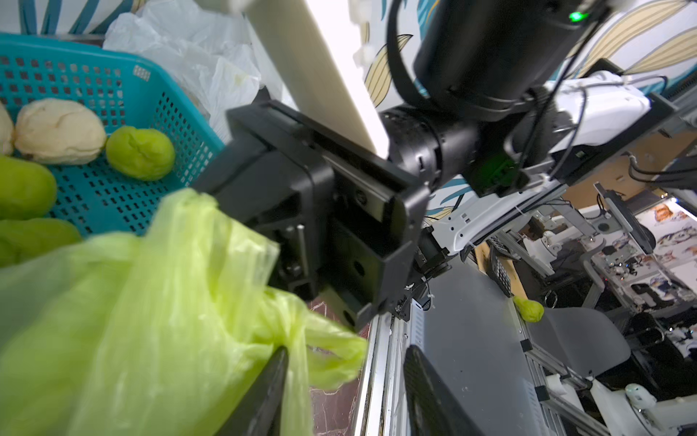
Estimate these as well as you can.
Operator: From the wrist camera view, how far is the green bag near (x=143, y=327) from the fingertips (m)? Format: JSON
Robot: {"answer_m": 0.066}
